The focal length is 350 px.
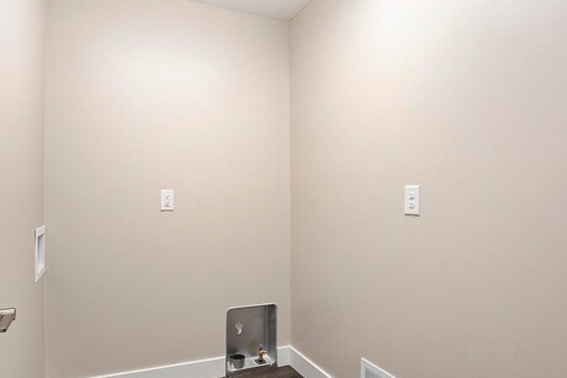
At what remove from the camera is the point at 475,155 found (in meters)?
1.38

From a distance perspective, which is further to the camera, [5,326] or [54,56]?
[54,56]

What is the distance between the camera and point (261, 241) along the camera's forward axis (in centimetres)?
241

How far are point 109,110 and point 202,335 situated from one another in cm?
151

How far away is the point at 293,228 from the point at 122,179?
1.18 meters

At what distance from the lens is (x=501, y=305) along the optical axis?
128 cm

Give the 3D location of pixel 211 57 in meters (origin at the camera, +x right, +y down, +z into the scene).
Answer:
(-0.48, -0.85, 2.30)

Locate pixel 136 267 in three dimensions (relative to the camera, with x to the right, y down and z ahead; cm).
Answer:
(-90, 48, 202)

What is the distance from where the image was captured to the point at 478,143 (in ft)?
4.48

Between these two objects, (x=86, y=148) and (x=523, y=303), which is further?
(x=86, y=148)

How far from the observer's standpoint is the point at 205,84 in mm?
2264

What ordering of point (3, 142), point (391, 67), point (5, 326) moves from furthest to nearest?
point (391, 67)
point (3, 142)
point (5, 326)

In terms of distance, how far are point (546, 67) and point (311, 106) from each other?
1304mm

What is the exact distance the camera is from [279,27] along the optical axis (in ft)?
8.38

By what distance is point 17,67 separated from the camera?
1226 mm

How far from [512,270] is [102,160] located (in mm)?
2001

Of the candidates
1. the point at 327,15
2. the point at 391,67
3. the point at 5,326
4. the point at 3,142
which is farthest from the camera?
the point at 327,15

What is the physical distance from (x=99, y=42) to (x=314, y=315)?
6.89 ft

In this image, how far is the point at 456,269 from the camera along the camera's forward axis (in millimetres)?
1424

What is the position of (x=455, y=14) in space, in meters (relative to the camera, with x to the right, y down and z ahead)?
(0.64, -0.66, 1.46)

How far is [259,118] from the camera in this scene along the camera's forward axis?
8.03 feet

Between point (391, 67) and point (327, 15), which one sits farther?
point (327, 15)

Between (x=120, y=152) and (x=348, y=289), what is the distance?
1538 mm
